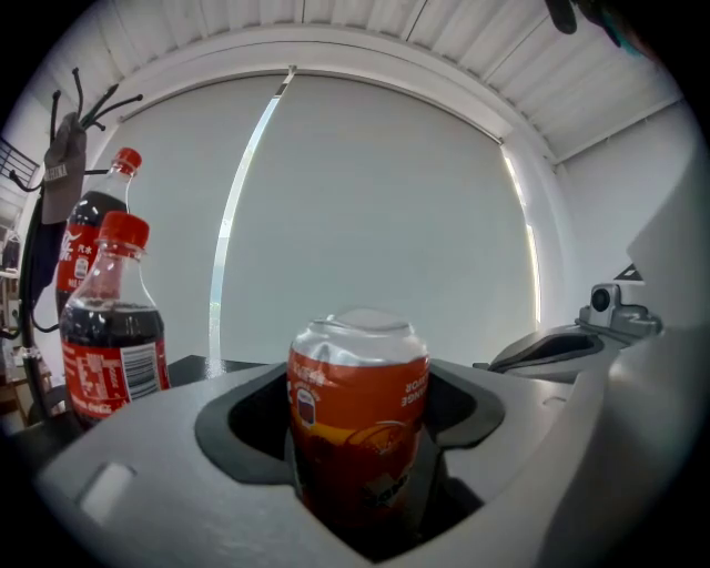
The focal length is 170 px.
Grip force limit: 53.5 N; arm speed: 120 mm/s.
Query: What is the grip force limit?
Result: 53.5 N
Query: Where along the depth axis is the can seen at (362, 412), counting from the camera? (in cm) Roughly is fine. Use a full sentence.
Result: Looking through the camera, the can seen at (362, 412) is about 5 cm away.
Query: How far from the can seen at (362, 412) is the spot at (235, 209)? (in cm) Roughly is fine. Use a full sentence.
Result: A string stretched from the spot at (235, 209) to the can seen at (362, 412) would measure 68 cm.
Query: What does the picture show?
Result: A fisheye view of a drink can between a gripper's grey jaws, with two cola bottles to the left and pale window blinds behind.
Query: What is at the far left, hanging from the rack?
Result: It is a grey cap.
